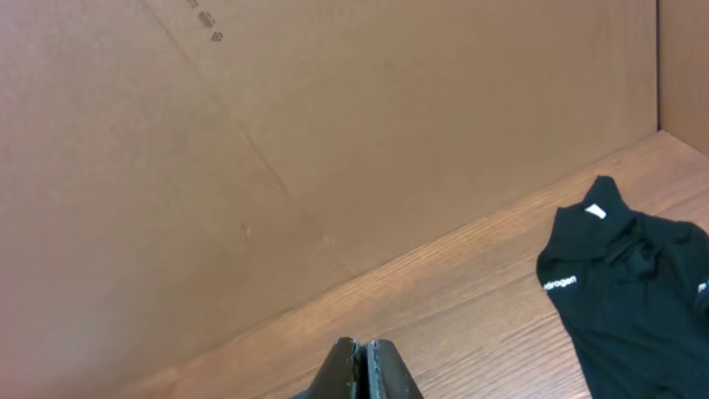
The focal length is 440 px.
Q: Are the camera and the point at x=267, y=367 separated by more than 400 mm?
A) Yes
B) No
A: A
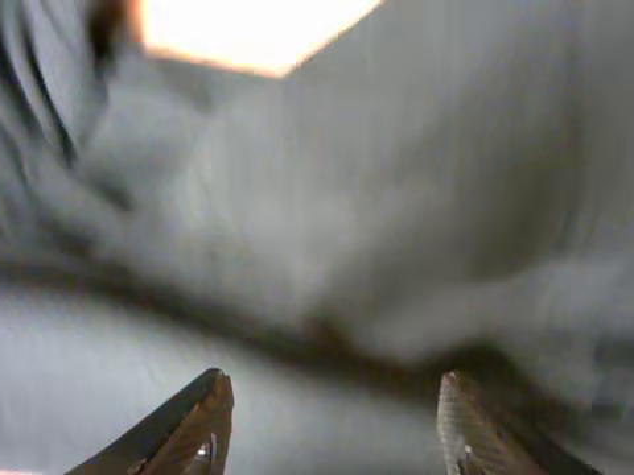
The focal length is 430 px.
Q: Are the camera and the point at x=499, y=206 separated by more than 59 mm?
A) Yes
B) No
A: A
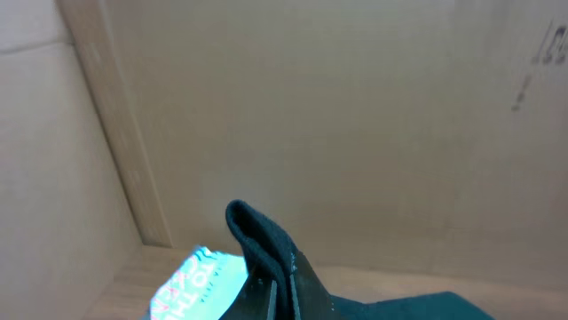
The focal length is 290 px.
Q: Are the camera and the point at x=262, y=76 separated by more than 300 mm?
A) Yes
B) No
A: A
